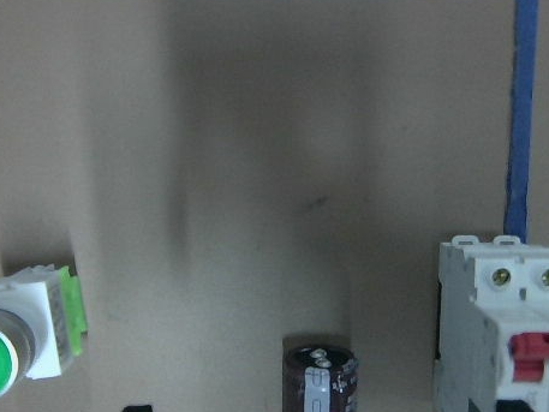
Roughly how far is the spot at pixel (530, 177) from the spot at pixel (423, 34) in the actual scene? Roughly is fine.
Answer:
8 cm
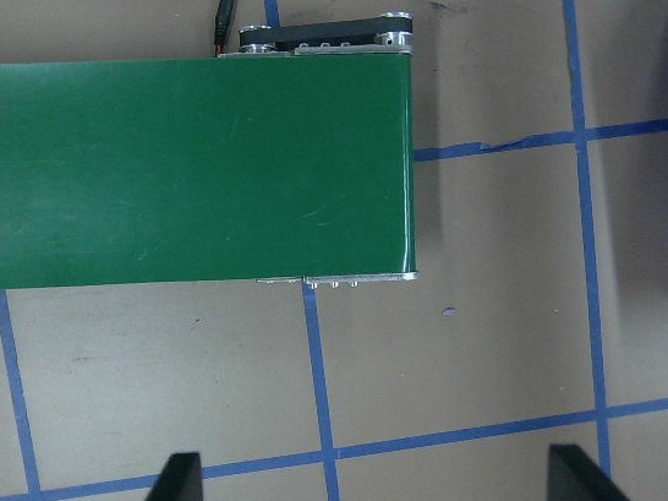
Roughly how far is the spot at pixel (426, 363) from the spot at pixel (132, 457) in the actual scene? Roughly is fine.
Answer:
26 cm
